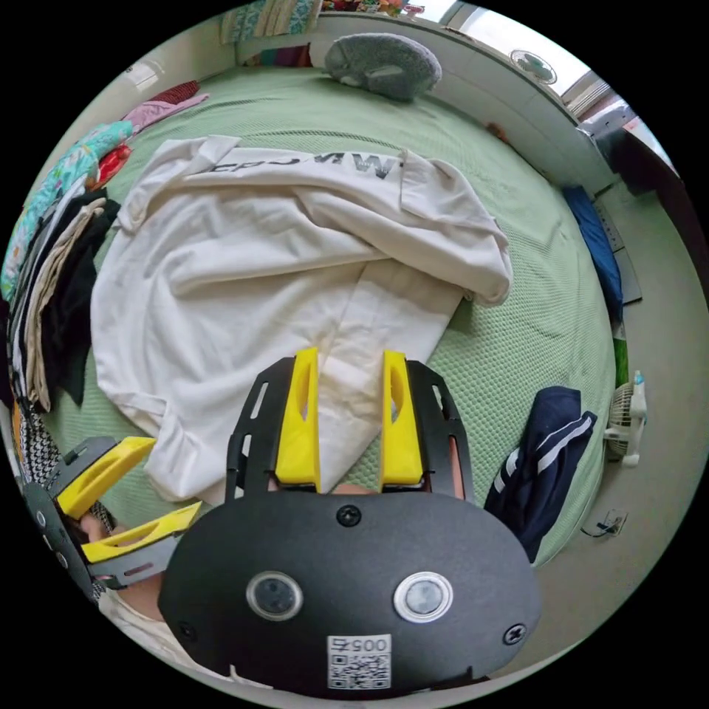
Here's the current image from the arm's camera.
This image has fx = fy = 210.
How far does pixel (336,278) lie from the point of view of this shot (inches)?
Approximately 7.5 inches

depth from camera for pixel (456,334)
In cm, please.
Approximately 20.7 centimeters

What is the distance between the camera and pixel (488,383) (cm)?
Approximately 20.4 centimeters

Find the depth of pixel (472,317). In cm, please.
Approximately 21.4 centimeters

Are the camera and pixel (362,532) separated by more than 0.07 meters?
No

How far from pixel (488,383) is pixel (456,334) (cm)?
Approximately 6.7 centimeters

